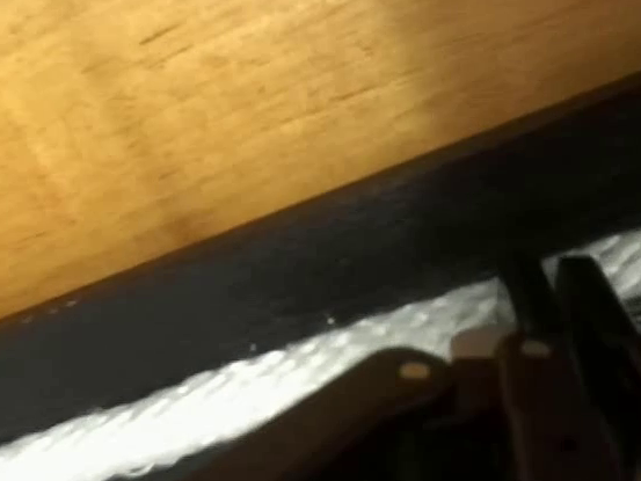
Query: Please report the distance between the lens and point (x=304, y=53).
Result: Roughly 22.2 cm
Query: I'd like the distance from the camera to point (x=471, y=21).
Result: Roughly 21.0 cm
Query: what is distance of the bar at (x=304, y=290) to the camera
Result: Roughly 18.4 cm
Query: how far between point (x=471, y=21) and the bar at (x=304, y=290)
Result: Roughly 8.2 cm
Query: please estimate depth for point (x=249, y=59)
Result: Roughly 22.6 cm
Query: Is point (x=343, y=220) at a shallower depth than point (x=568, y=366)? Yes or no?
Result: No
